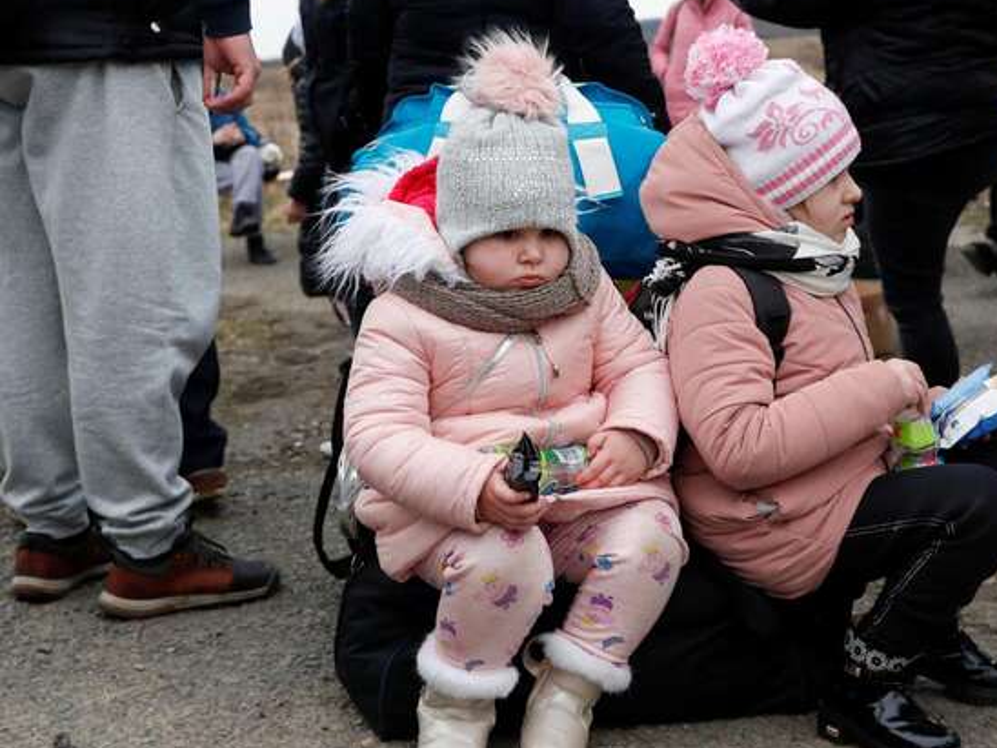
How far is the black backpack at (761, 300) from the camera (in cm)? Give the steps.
Edges: (635, 287), (790, 324)
True span: about 29.1 cm
Apparent span = sqrt((790 - 635)^2 + (324 - 287)^2) = 159 px
Focal length: about 1530 px
Depth = focal length * true span / apparent span = 1530 * 29.1 / 159 = 280.0 cm
